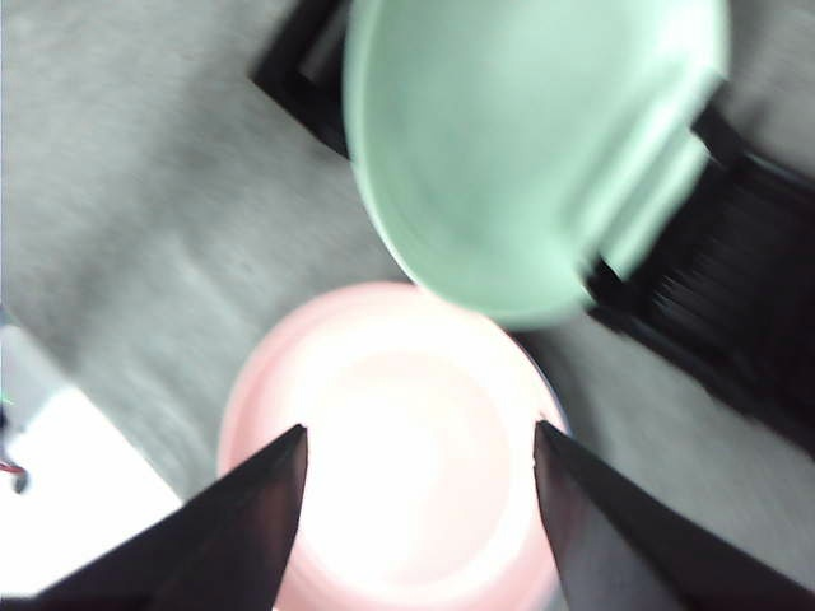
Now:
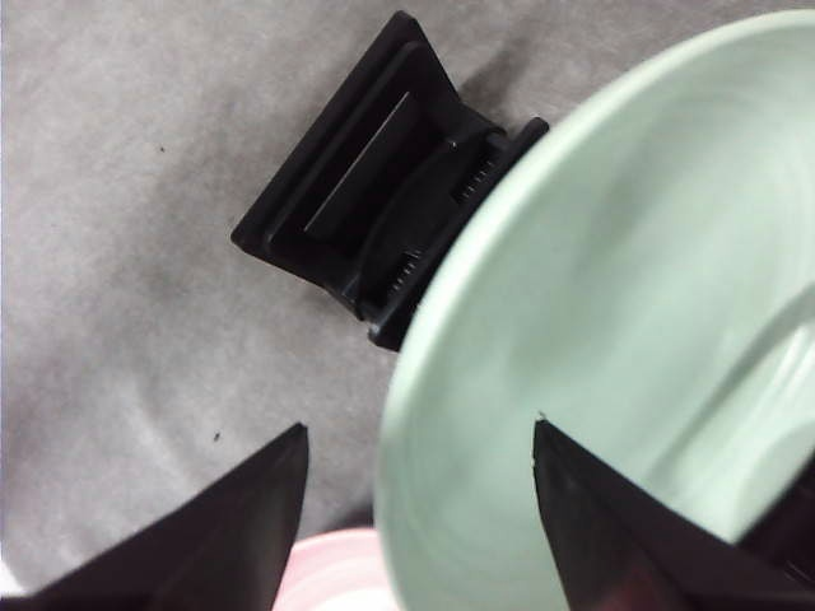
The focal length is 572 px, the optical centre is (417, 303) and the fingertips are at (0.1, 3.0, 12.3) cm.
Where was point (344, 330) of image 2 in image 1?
[337, 172]
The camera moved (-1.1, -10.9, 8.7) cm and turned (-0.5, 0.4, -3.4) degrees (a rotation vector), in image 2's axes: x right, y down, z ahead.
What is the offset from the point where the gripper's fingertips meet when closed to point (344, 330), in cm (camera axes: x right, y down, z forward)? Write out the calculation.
Same point in image 1: (337, 172)
Lens distortion: small
With the camera's turn undone = (337, 172) rotated by (0.5, -0.4, 3.4) degrees = (341, 162)
Parallax in y = 162 - 330 = -168 px
Pixels from centre = 162 - 303 = -141 px
Depth = (focal length * move down - pixels from centre * move ahead) / parallax = (572 * (-10.9) - (-141) * 8.7) / (-168) = (-6234.8 - (-1226.7)) / (-168) = -5008.1 / (-168) = 29.8 cm
Right of the camera = (x - centre x) * depth / focal length = (344 - 417) * 29.8 / 572 = -3.8 cm
Down from the camera = (y - centre y) * depth / focal length = (330 - 303) * 29.8 / 572 = 1.4 cm
Offset = (right, down, depth) - fingertips = (-3.8, 1.4, 29.8) - (0.1, 3.0, 12.3) = (-3.9, -1.6, 17.5) cm
Between the fingers? no
